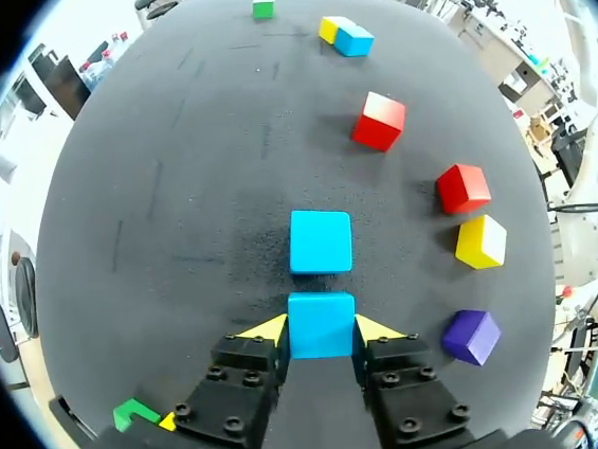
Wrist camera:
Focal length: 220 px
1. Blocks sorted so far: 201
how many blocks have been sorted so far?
201 blocks have been sorted so far.
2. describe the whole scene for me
A black gripper with yellow fingertips reaches in from the bottom over a dark grey tabletop with a blue cube between its fingers. Red, yellow, blue, green and purple blocks are spread over the table, mostly toward the right and the far side. Around the table edge there's a bright, cluttered room that looks like a lab or workshop.
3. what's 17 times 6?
102
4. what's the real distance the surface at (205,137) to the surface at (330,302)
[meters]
0.150 metres.
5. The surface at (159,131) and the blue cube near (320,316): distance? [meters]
0.194 metres.
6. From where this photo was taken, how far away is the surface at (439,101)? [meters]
0.190 metres.
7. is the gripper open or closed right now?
Closed on a block
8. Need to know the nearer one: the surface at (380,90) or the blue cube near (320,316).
The blue cube near (320,316).
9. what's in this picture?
A wrist-camera view of a gripper holding a blue cube over a dark table with several other colored blocks on it.
